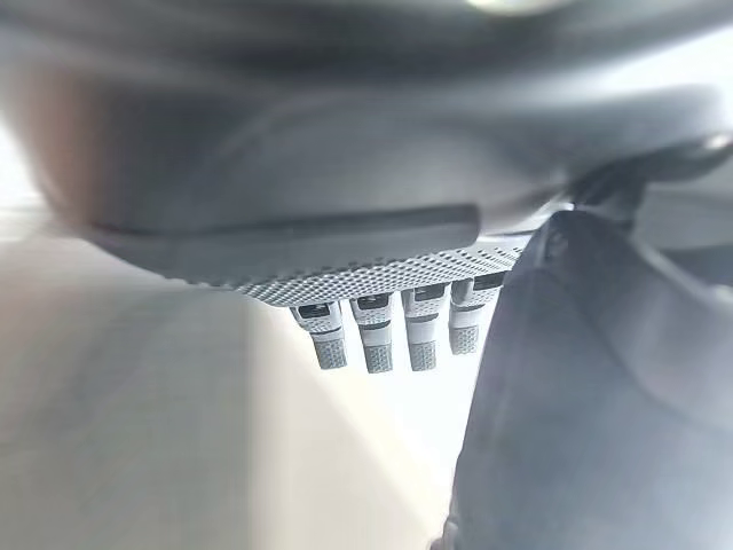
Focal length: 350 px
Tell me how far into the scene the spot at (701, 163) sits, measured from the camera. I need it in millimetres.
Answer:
76
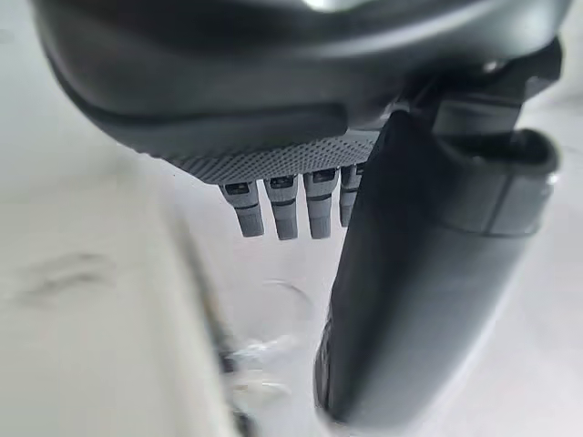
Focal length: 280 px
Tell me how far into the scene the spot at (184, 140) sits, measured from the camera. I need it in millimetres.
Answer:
67
